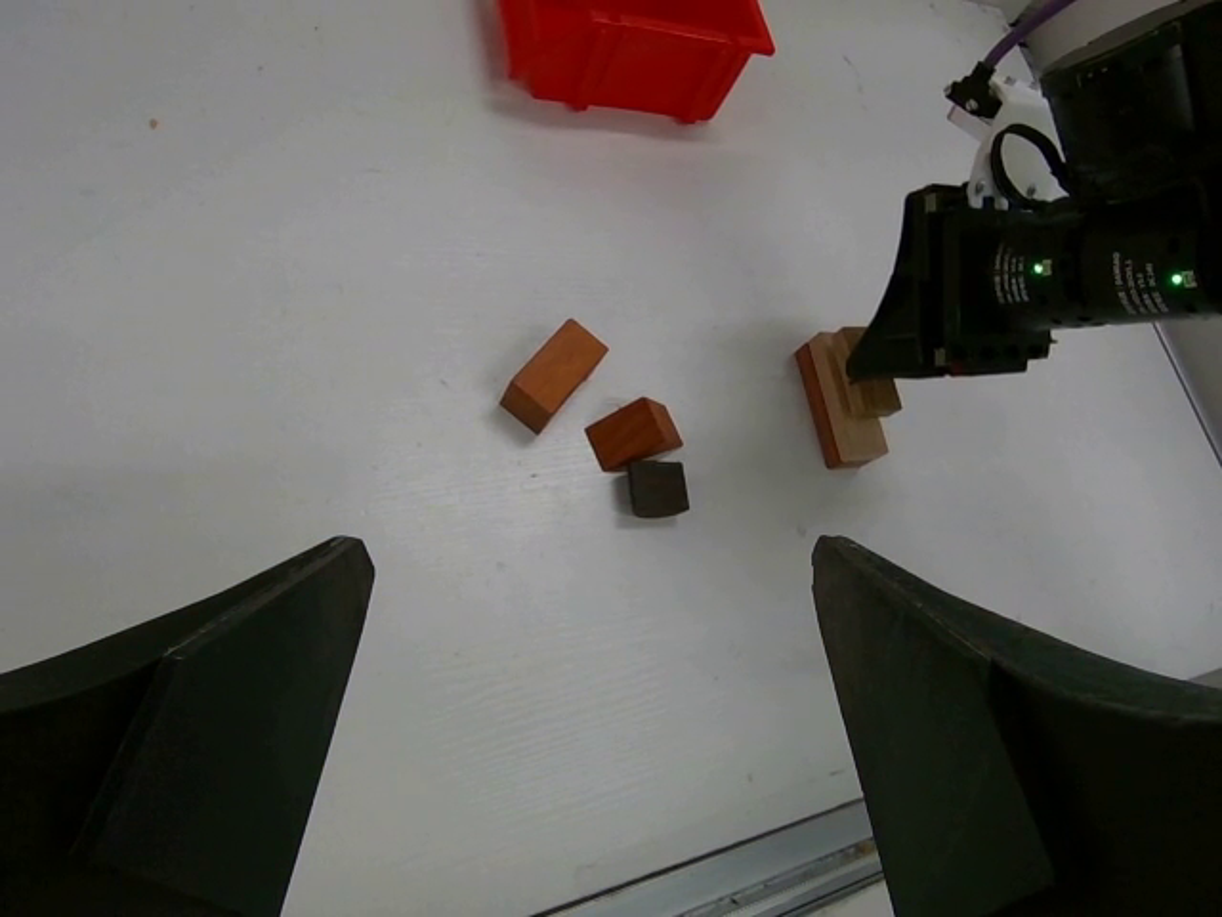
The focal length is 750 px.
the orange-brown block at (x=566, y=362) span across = 30 millimetres
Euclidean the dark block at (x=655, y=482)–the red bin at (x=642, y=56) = 294 millimetres
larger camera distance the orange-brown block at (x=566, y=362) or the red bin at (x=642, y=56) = The red bin
